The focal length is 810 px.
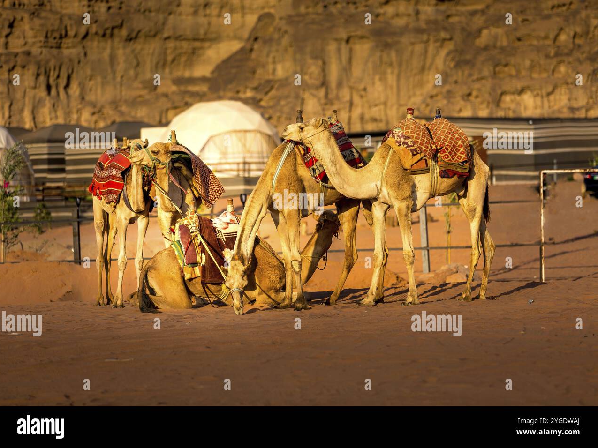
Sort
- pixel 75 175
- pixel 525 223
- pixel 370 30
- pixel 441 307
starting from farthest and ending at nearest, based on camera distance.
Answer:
pixel 370 30, pixel 75 175, pixel 525 223, pixel 441 307

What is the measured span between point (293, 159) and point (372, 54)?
45445 mm

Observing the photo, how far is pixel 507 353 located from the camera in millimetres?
6845

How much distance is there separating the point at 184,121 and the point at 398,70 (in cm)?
2035

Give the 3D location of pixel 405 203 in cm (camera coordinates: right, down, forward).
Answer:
(130, -25, 995)

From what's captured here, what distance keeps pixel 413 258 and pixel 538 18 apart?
151 feet

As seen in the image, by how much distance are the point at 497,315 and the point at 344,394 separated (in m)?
3.82

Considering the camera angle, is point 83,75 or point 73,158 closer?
point 73,158

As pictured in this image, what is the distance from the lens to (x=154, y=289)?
33.4ft

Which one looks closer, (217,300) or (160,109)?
(217,300)

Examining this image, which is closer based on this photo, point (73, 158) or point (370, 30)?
point (73, 158)

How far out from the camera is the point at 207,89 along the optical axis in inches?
2224

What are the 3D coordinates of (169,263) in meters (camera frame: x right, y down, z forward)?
(-1.61, 0.49, 10.12)

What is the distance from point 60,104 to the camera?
5649cm

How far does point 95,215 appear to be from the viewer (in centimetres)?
1155

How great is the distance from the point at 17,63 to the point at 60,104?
13.2 ft

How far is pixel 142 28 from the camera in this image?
60.0 meters

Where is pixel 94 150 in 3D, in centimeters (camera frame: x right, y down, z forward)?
(-1003, -360, 3990)

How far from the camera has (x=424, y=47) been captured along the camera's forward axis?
5354cm

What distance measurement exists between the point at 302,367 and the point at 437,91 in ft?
153

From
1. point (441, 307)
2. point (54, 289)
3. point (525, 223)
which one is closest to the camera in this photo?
point (441, 307)

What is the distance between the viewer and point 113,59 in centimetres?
5914

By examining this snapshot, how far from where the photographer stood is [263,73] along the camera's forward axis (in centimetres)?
5609
